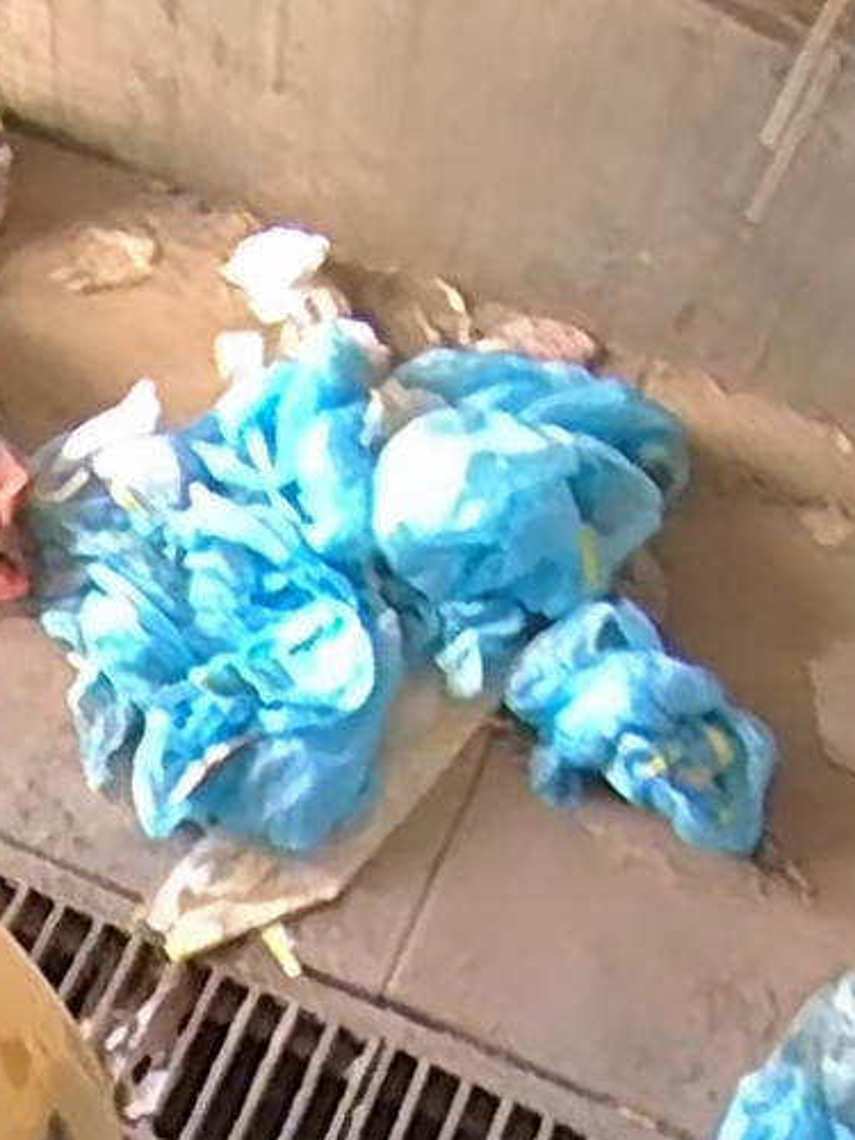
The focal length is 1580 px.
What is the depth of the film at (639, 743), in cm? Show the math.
Endpoints: (505, 680), (777, 761)
Actual span ≈ 28.6 cm
Apparent span = √((777 − 505)² + (761 − 680)²) = 284 px
Distance from the camera = focal length × actual span / apparent span = 1580 × 28.6 / 284 = 159.1 cm
